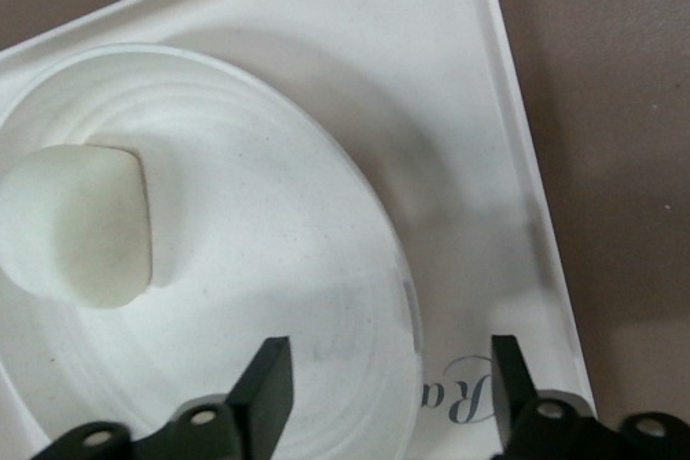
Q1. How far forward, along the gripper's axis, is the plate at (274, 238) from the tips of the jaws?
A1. 48 mm

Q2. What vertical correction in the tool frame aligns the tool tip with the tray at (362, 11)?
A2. 110 mm up

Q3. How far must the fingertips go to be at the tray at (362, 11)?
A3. 115 mm

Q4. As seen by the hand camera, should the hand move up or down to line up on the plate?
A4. Up

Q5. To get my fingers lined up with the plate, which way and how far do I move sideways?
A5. 48 mm left

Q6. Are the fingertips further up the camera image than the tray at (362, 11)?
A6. No

